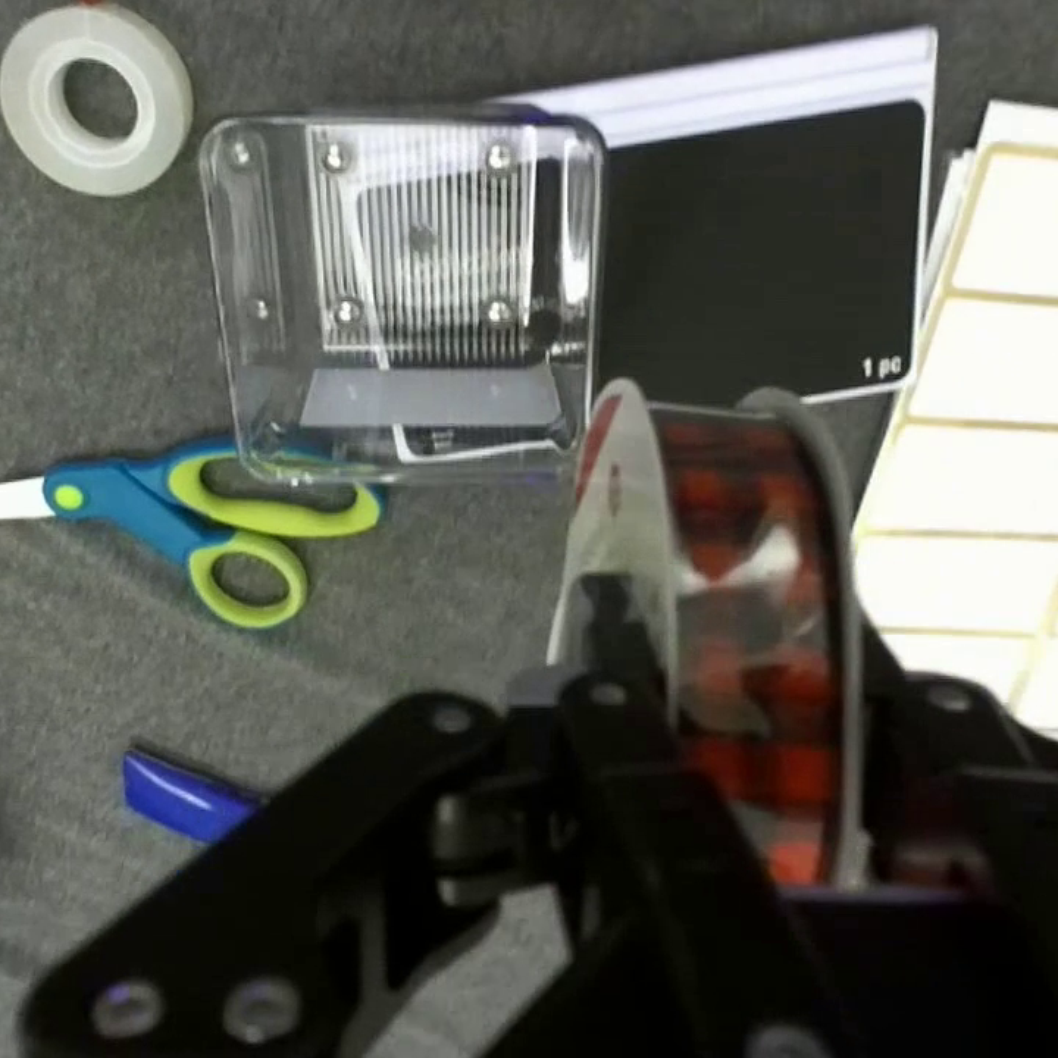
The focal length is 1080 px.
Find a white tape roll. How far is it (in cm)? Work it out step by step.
Pixel: (153, 63)
Edge pixels: (2, 100), (191, 100)
Span in pixels = 191 - 2 = 189 px
Actual span ~ 5.6 cm
Depth = focal length * actual span / span in pixels = 1080 * 5.6 / 189 = 32.0 cm
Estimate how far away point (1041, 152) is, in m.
0.387
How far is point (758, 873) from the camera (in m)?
0.089
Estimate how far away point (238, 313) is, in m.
0.380
